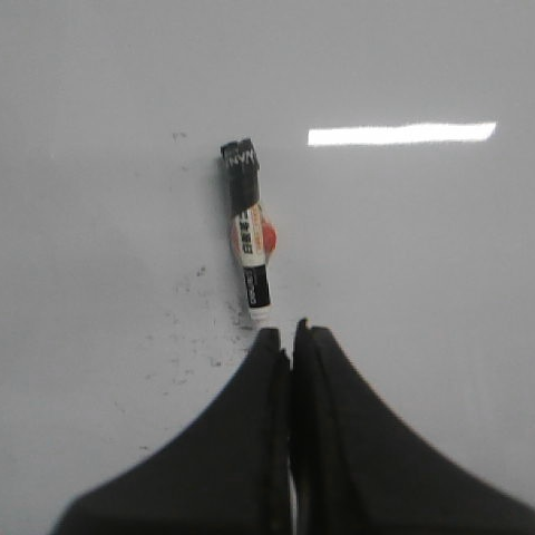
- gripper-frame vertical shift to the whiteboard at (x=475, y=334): Down: 0.12 m
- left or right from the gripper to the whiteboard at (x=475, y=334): Right
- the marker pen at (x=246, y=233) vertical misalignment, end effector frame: Down: 0.04 m
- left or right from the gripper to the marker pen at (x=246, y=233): Left
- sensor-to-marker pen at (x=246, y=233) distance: 0.34 m
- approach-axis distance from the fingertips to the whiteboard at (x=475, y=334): 0.23 m
